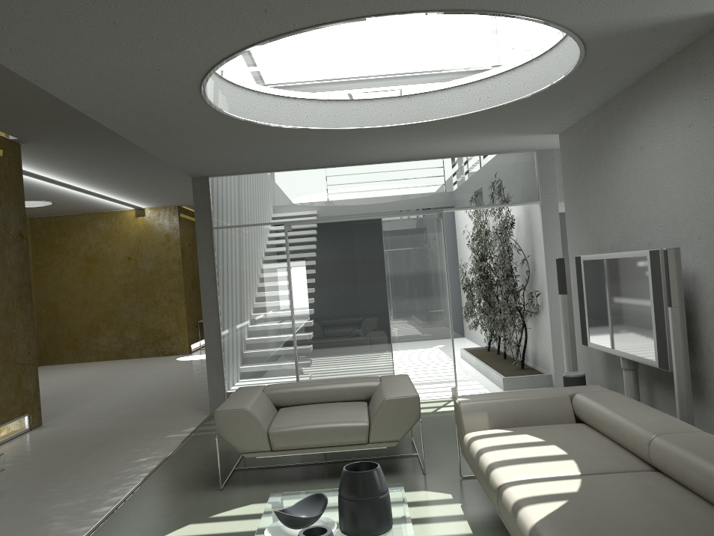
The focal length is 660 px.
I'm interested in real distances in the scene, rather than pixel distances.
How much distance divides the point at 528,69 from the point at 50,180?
315 inches

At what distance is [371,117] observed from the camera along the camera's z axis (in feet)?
18.5

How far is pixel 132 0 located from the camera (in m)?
2.82

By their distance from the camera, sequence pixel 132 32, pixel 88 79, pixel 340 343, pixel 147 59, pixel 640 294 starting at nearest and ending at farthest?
pixel 132 32
pixel 147 59
pixel 88 79
pixel 640 294
pixel 340 343

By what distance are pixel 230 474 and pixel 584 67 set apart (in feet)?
12.7

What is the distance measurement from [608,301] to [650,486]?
7.77 feet

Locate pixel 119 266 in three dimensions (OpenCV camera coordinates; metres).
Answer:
(-5.25, -0.04, 14.61)

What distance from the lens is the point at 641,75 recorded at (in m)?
4.73

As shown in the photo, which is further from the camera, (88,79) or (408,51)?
(408,51)

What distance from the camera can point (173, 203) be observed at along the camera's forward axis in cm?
1432

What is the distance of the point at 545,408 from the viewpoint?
169 inches

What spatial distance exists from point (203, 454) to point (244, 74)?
3222mm

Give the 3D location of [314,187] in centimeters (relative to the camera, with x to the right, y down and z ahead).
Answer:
(-48, -91, 750)

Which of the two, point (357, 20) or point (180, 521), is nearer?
point (357, 20)

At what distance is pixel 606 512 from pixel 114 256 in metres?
13.6

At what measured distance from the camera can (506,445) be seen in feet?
12.3

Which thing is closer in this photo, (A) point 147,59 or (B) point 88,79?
(A) point 147,59

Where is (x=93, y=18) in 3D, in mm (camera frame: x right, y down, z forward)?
(-1181, -1120, 2972)

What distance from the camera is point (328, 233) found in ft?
24.4

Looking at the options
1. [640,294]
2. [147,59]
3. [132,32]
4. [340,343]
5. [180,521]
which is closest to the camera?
[132,32]

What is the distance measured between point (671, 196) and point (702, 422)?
1.48 metres

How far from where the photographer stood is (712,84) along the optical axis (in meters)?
3.87

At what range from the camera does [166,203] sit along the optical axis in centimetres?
1410
